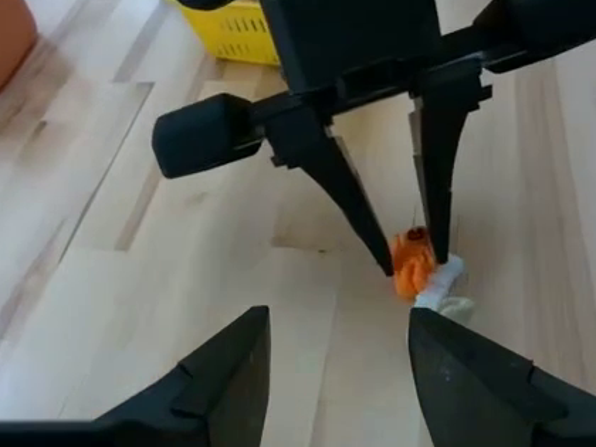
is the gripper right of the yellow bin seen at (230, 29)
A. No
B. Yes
B.
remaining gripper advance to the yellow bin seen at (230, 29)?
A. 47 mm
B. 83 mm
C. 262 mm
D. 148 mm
C.
